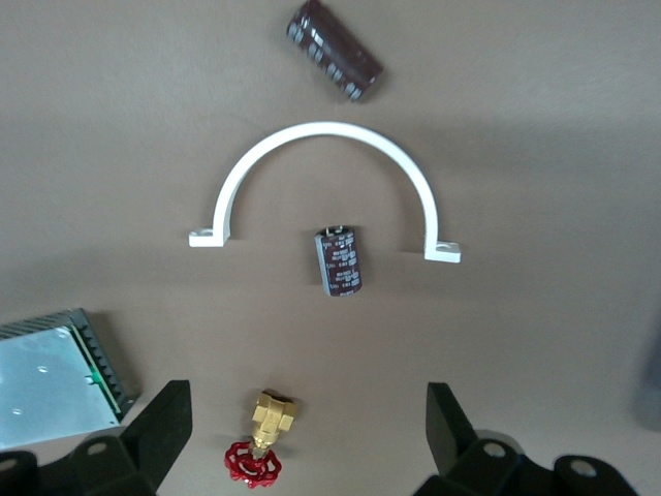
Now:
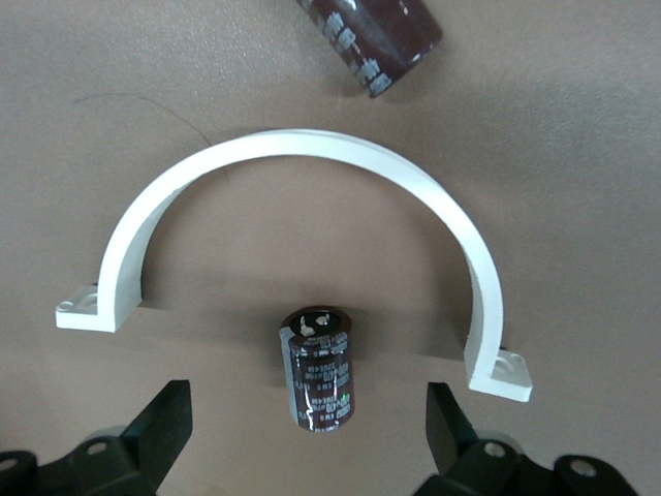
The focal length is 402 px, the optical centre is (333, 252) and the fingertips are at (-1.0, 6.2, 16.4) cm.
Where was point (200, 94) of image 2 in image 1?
[262, 110]
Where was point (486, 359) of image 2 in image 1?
[431, 241]
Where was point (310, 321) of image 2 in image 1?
[331, 231]
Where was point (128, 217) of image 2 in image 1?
[229, 178]
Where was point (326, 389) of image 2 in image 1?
[344, 266]
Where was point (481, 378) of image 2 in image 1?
[430, 251]
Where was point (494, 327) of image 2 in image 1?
[432, 221]
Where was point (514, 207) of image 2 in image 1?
[437, 153]
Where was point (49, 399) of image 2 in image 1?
[172, 311]
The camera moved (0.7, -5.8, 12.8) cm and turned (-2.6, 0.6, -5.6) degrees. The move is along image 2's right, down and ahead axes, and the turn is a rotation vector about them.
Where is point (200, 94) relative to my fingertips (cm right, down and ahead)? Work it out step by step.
Same point in image 1: (262, 110)
Lens distortion: small
Without the rotation = (262, 110) rotated by (2.6, -0.6, 5.6) degrees = (272, 82)
Shift in x = 272 - 200 = 72 px
Pixels from centre = 272 - 333 = -61 px
Depth = (focal length * move right - pixels from centre * move ahead) / shift = (402 * 0.7 - (-61) * 12.8) / 72 = (281.4 - (-780.8)) / 72 = 1062.2 / 72 = 14.8 cm
Right of the camera = (x - centre x) * depth / focal length = (200 - 333) * 14.8 / 402 = -4.9 cm
Down from the camera = (y - centre y) * depth / focal length = (94 - 252) * 14.8 / 402 = -5.8 cm
From the fingertips = (right, down, depth) - fingertips = (-4.9, -5.8, 14.8) - (-1.0, 6.2, 16.4) = (-3.9, -12.0, -1.6) cm
Between the fingers? no
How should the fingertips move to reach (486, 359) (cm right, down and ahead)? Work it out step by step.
Same point in image 1: (431, 241)
Lens distortion: small
Without the rotation = (431, 241) rotated by (2.6, -0.6, 5.6) degrees = (428, 232)
Shift in y = 232 - 359 = -127 px
Pixels from centre = 232 - 252 = -20 px
Depth = (focal length * move down - pixels from centre * move ahead) / shift = (402 * (-5.8) - (-20) * 12.8) / (-127) = (-2331.6 - (-256)) / (-127) = -2075.6 / (-127) = 16.3 cm
Right of the camera = (x - centre x) * depth / focal length = (486 - 333) * 16.3 / 402 = 6.2 cm
Down from the camera = (y - centre y) * depth / focal length = (359 - 252) * 16.3 / 402 = 4.3 cm
From the fingertips = (right, down, depth) - fingertips = (6.2, 4.3, 16.3) - (-1.0, 6.2, 16.4) = (7.2, -1.9, -0.1) cm
Between the fingers? no
